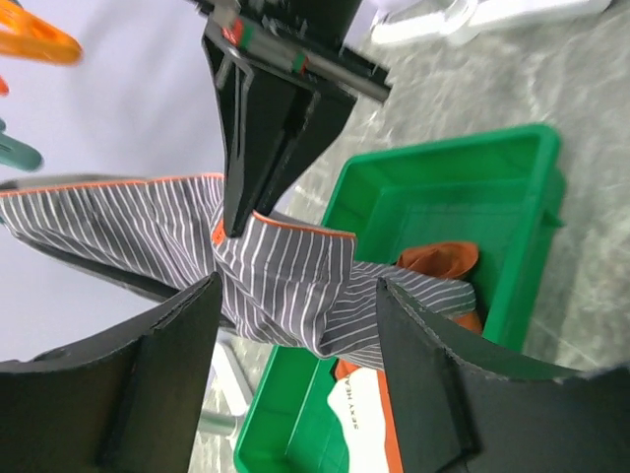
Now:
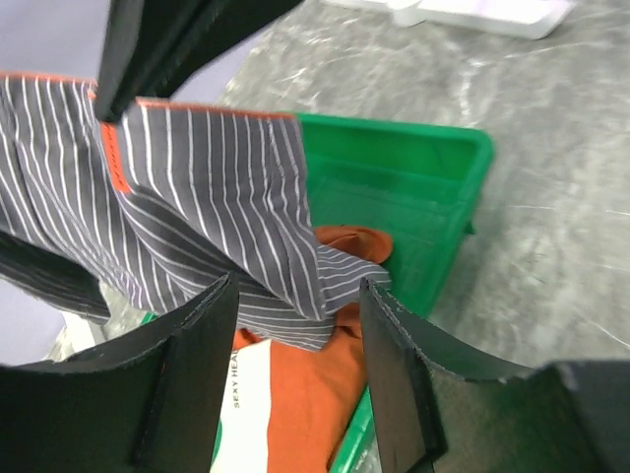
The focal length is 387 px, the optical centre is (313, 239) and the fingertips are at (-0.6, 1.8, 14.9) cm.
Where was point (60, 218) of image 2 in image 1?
[193, 271]
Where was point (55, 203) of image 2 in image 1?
[188, 261]
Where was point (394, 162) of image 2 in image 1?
[467, 174]
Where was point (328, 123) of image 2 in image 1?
[401, 155]
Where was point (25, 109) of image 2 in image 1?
[159, 202]
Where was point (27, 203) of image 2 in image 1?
[171, 262]
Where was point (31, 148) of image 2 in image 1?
[165, 227]
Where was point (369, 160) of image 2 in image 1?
[445, 178]
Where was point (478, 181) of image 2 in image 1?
[550, 172]
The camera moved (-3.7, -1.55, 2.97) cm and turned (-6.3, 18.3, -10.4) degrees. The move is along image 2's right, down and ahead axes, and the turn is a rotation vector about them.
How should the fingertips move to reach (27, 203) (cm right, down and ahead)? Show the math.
In image 1: (171, 262)
Lens distortion: too large to triangulate
Depth by eye ≈ 18.9 cm
Right of the camera ≈ -14.2 cm
Down from the camera ≈ -1.8 cm
Offset = (right, down, depth) - fingertips = (-14.2, -1.8, 18.9) - (-0.6, 1.8, 14.9) = (-13.6, -3.6, 4.0) cm
Is that point where the fingertips would close? no
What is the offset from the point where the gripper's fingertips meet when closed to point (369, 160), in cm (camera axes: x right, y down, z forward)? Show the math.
In image 1: (445, 178)
Lens distortion: small
Corrected for the turn = (445, 178) rotated by (6.3, -18.3, 10.4) degrees = (331, 151)
Parallax in x = 331 - 369 = -38 px
Pixels from centre = 331 - 313 = 18 px
Depth = (focal length * move right - pixels from centre * move ahead) / parallax = (387 * (-3.7) - 18 * 2.97) / (-38) = (-1431.9 - 53.46) / (-38) = -1485.36 / (-38) = 39.1 cm
Right of the camera = (x - centre x) * depth / focal length = (369 - 313) * 39.1 / 387 = 5.7 cm
Down from the camera = (y - centre y) * depth / focal length = (160 - 239) * 39.1 / 387 = -8.0 cm
Offset = (right, down, depth) - fingertips = (5.7, -8.0, 39.1) - (-0.6, 1.8, 14.9) = (6.3, -9.8, 24.2) cm
Is that point where the fingertips would close? no
